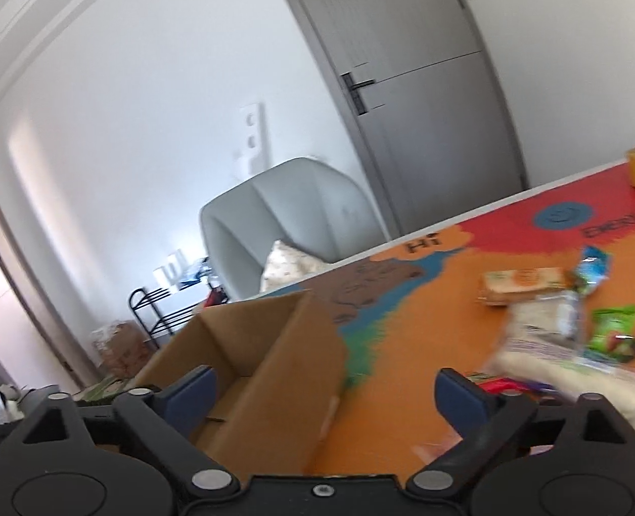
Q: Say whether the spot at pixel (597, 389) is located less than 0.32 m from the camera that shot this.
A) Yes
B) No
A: A
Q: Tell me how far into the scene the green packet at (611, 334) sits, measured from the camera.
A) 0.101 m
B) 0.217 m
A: B
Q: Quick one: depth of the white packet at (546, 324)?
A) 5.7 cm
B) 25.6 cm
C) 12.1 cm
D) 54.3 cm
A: B
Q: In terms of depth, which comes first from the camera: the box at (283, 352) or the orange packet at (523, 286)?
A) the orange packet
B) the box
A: B
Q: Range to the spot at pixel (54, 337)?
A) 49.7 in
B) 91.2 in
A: B
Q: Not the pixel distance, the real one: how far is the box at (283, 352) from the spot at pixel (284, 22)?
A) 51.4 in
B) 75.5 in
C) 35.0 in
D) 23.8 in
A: B
